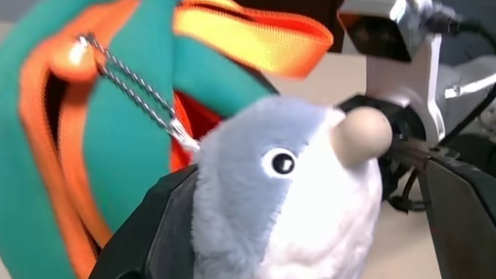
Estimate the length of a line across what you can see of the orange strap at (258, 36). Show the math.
Actual span ≈ 6.6 cm
Endpoints: (175, 14), (322, 54)
Span in pixels = √((322 - 175)² + (54 - 14)²) = 152 px
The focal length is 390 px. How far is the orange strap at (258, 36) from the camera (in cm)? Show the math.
Distance = focal length × actual span / span in pixels = 390 × 6.6 / 152 = 16.9 cm
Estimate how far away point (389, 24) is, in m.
0.204
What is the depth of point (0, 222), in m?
0.134
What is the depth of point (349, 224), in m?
0.110
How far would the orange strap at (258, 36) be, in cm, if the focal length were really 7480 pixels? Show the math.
Distance = focal length × actual span / span in pixels = 7480 × 6.6 / 152 = 324.8 cm
